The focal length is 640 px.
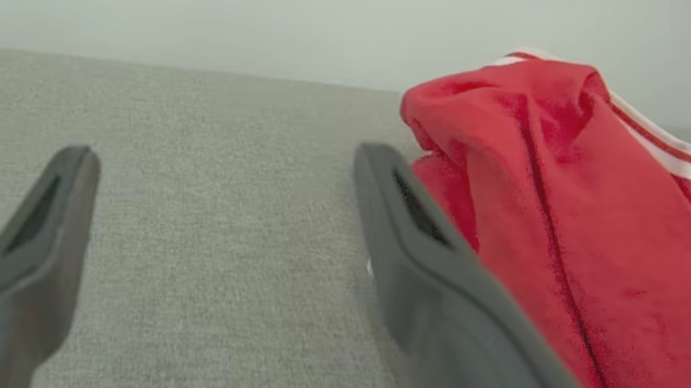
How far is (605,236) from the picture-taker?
0.214 m

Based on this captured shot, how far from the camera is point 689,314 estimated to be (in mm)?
206

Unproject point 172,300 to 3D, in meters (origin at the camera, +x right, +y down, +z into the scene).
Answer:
(-0.066, 0.041, 0.249)

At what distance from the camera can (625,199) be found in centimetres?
22.0

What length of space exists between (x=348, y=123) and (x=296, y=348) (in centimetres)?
18.7

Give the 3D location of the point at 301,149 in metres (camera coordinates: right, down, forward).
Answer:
(-0.024, -0.024, 0.362)

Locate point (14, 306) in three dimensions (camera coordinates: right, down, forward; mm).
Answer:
(-36, 13, 69)

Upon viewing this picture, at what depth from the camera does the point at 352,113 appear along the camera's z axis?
1.394ft

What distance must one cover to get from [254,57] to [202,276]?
39.5 centimetres

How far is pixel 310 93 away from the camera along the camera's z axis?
438mm

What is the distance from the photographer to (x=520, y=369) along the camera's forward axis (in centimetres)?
7.4

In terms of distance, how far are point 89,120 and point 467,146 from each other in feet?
0.657

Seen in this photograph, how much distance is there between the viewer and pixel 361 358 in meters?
0.255

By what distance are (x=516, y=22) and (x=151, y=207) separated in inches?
19.99

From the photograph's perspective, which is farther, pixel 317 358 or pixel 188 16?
pixel 188 16

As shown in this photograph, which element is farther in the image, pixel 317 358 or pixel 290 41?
pixel 290 41

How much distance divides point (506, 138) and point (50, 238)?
185 mm

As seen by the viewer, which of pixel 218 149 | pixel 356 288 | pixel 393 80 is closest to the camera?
pixel 356 288

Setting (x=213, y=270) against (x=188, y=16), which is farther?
(x=188, y=16)

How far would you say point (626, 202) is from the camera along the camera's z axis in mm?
220

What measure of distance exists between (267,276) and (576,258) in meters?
0.116

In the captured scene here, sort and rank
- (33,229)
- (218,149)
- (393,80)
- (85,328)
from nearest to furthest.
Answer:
(33,229)
(85,328)
(218,149)
(393,80)

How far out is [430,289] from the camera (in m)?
0.082
